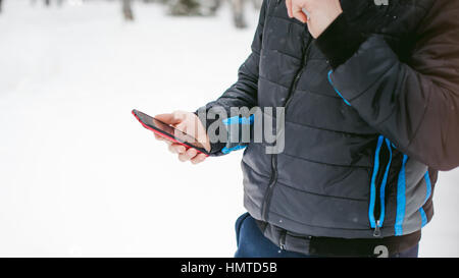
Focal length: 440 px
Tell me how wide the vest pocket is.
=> Probably around 2.9cm.
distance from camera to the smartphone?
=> It's 87.1cm away.
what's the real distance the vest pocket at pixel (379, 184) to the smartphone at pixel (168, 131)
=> Just about 42.0cm.
